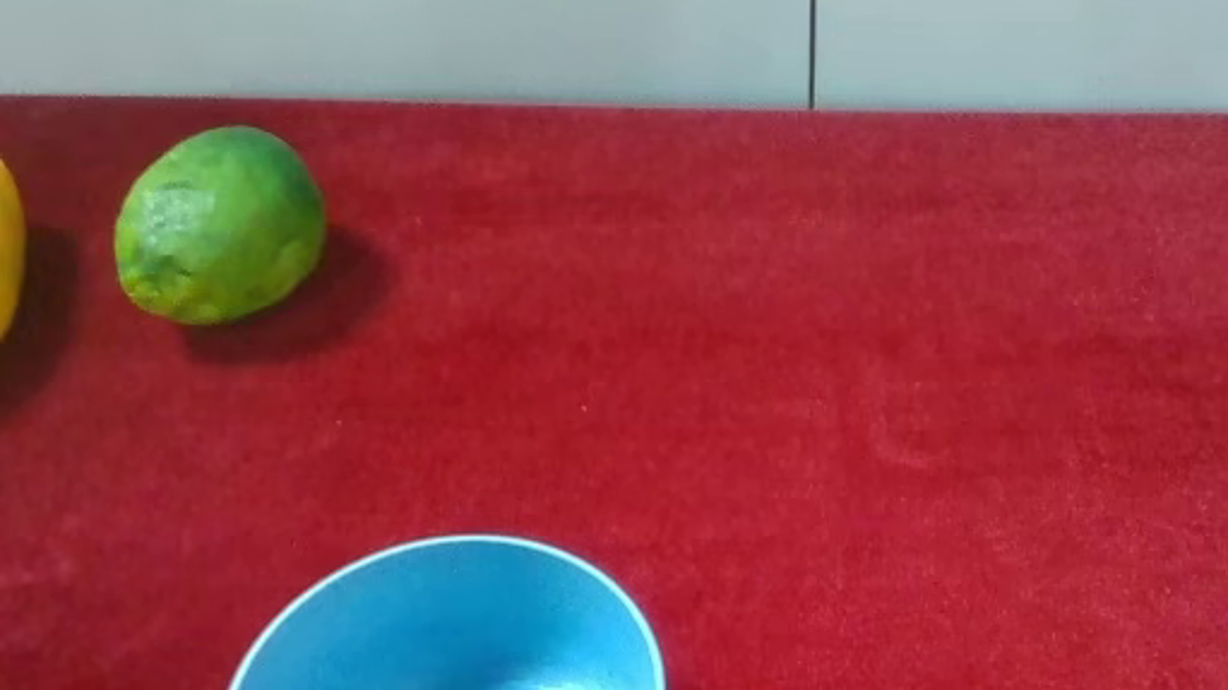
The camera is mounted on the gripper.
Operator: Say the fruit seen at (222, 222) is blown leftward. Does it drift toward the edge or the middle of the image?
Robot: The edge.
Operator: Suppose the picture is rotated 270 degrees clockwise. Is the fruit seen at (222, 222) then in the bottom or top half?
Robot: Bottom.
